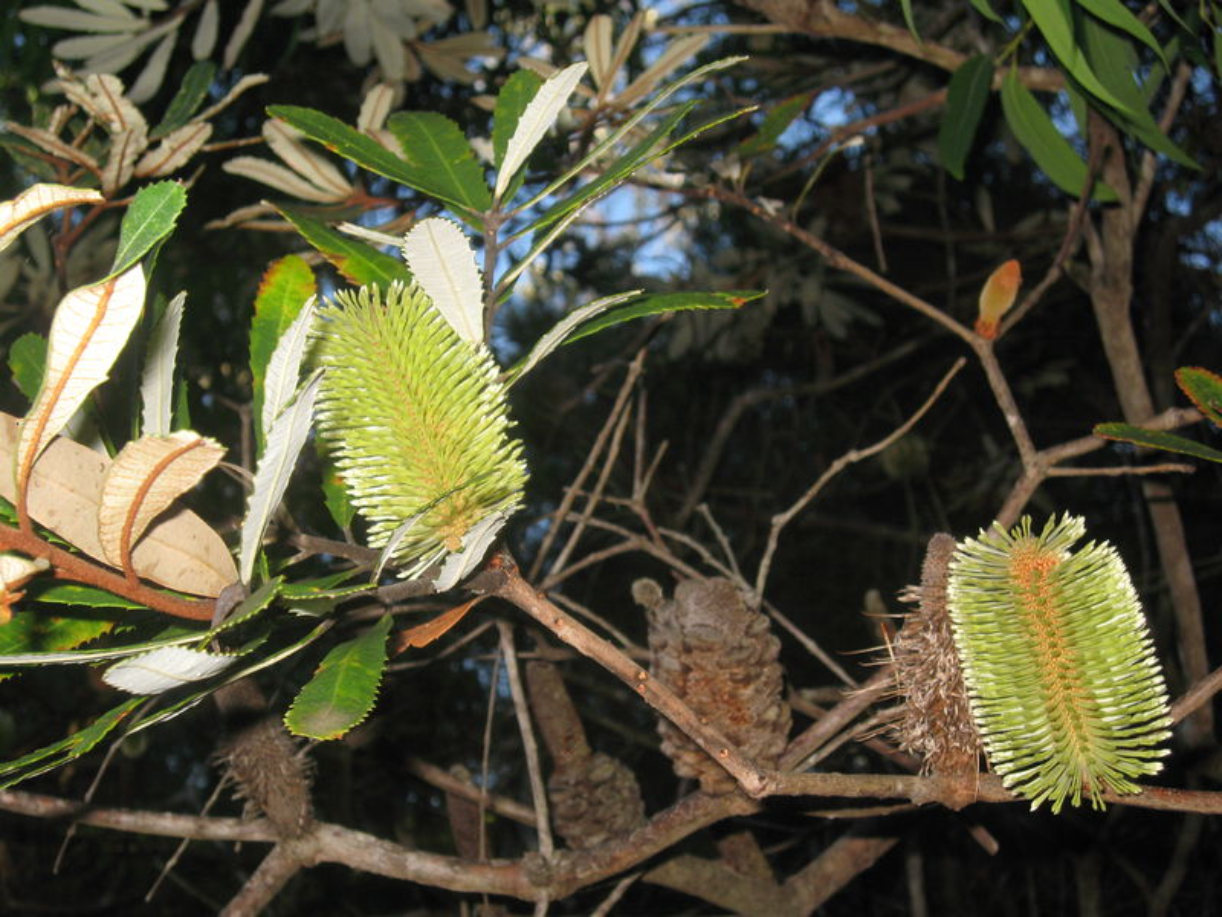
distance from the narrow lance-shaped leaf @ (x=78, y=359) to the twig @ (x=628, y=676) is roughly twenty-one centimetres
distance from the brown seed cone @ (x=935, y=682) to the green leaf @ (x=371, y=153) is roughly twenty-nine centimetres
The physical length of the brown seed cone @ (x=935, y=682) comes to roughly ten centimetres.
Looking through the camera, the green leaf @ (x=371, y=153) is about sixty centimetres away.
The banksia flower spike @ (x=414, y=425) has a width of six centimetres.
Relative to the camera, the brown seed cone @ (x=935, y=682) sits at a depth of sixty centimetres.
